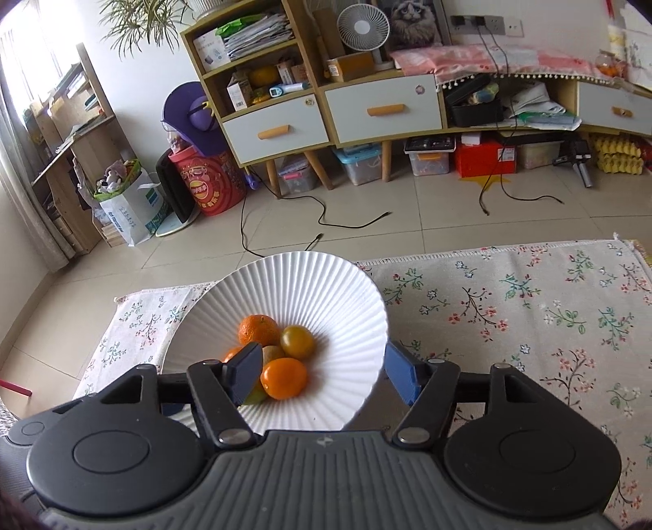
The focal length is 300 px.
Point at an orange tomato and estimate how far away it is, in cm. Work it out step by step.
Position in the image: (284, 378)
Edge pixels: (262, 385), (307, 371)
Apparent span = √((307 - 262)² + (385 - 371)²) = 47 px
Real span ≈ 3.6 cm
Depth = focal length · real span / apparent span = 300 · 3.6 / 47 = 23.0 cm
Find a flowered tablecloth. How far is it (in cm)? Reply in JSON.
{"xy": [530, 326], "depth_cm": 21.5}
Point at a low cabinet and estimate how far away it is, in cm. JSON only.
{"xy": [367, 110], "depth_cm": 87.1}
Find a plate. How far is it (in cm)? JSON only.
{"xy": [326, 285], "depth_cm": 27.5}
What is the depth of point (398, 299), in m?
0.28
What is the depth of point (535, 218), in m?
0.74
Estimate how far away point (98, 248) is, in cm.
164.6
